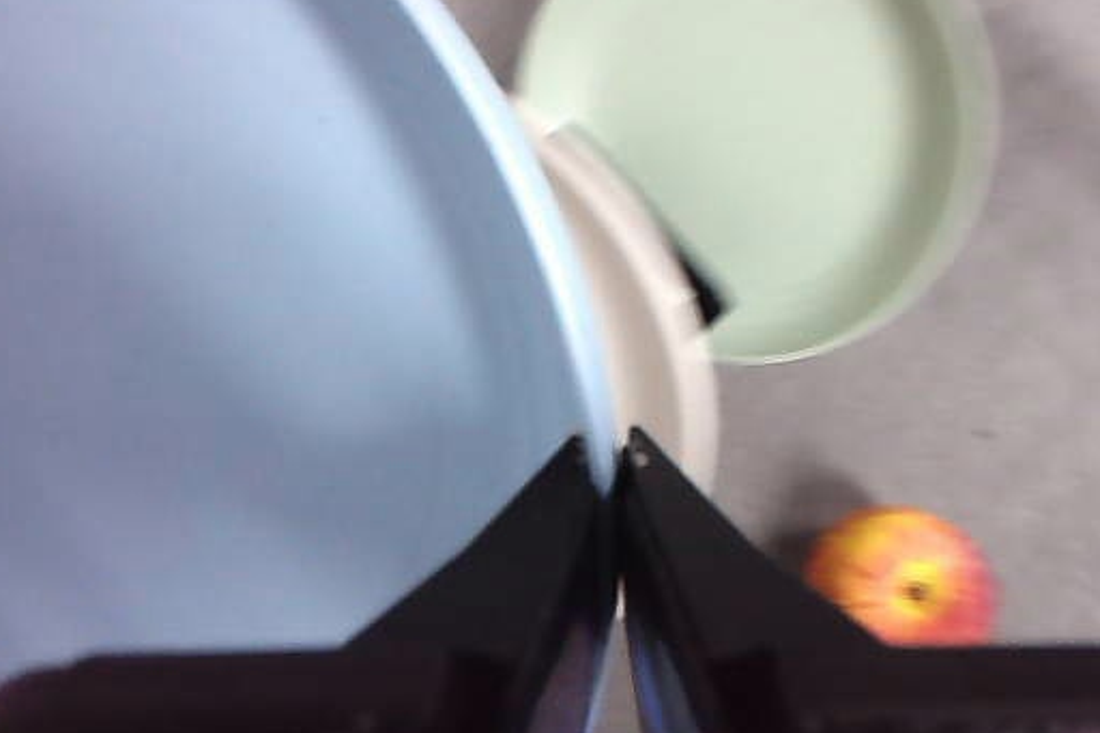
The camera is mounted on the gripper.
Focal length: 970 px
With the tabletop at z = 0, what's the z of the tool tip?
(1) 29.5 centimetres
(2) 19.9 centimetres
(1) 29.5 centimetres
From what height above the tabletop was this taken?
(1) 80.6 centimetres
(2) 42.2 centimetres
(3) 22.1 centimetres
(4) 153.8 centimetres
(2) 42.2 centimetres
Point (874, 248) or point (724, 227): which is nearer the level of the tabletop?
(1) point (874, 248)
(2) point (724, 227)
(2) point (724, 227)
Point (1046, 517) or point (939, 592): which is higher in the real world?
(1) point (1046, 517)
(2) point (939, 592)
(2) point (939, 592)
